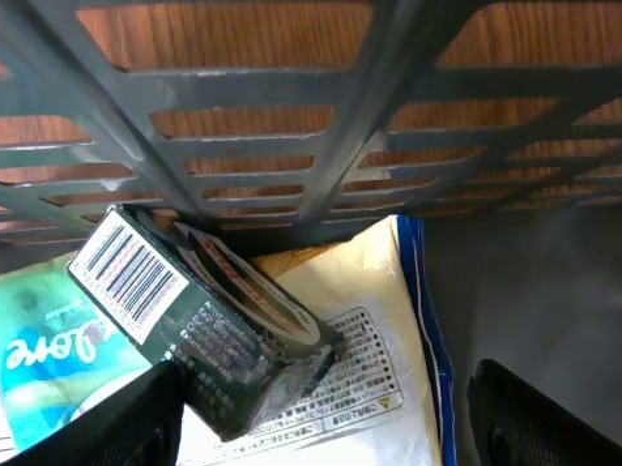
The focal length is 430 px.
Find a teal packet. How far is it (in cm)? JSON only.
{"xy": [65, 359], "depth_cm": 11.7}
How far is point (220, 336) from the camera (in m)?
0.10
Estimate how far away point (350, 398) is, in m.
0.14
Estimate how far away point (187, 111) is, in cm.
6.0
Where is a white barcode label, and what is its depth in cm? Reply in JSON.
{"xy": [118, 266], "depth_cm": 10.6}
